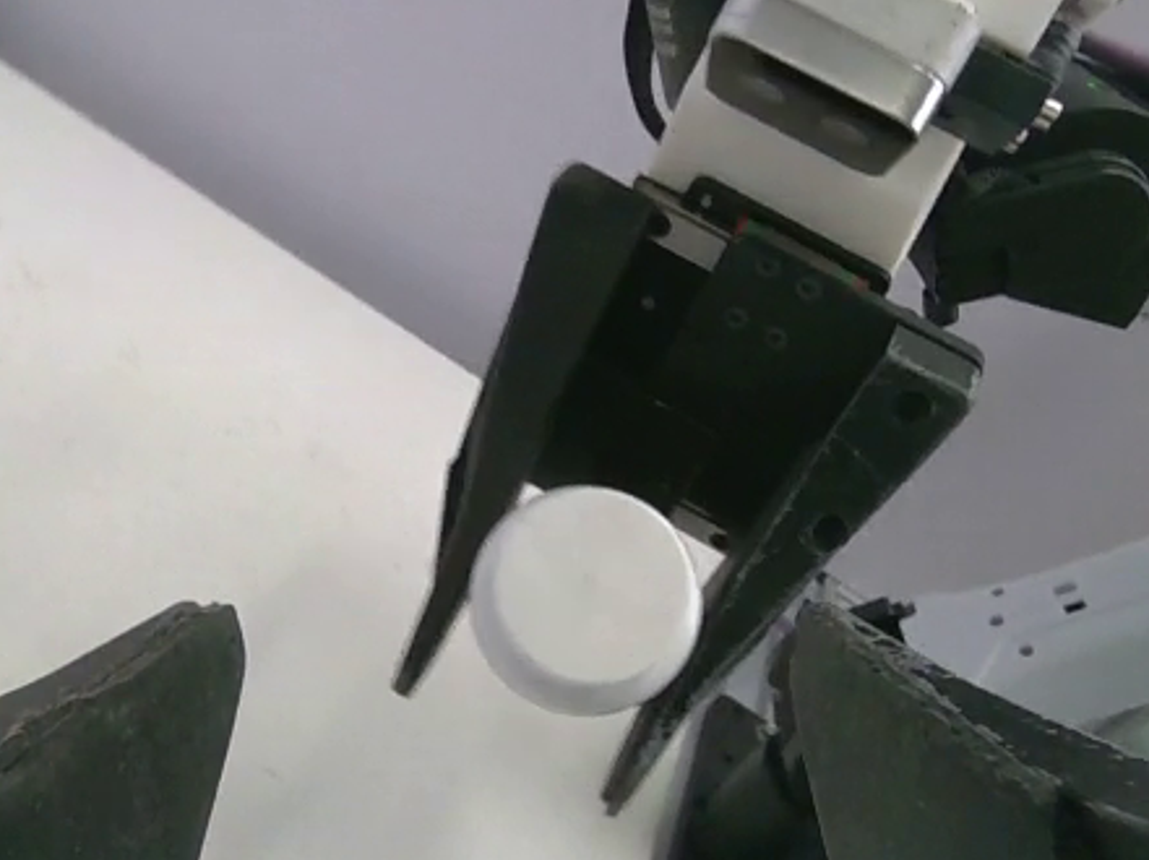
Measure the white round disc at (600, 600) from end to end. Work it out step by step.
True size ≈ 4.5 cm
Edges: (472, 600), (699, 600)
Size in pixels = 699 - 472 = 227 px
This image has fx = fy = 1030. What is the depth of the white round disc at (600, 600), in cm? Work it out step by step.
Depth = focal length * true size / size in pixels = 1030 * 4.5 / 227 = 20.4 cm
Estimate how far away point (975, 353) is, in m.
0.214
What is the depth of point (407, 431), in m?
0.640
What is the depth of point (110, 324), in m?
0.577
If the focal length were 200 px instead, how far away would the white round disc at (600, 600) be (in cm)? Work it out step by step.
Depth = focal length * true size / size in pixels = 200 * 4.5 / 227 = 4.0 cm
